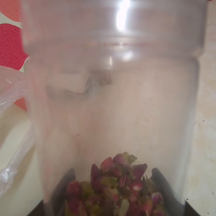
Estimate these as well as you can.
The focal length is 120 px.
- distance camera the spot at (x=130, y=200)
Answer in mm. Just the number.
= 68
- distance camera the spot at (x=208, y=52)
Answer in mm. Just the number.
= 316
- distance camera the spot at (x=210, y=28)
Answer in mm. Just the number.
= 349
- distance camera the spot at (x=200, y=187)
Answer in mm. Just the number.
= 205
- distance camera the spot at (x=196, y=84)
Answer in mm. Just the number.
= 291
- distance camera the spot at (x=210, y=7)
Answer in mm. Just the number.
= 389
